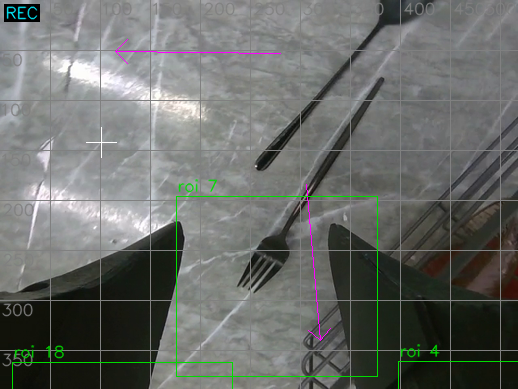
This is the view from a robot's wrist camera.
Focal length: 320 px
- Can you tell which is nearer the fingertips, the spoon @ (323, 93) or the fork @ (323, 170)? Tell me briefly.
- Of the spoon @ (323, 93) and the fork @ (323, 170), the fingers are closer to the fork.
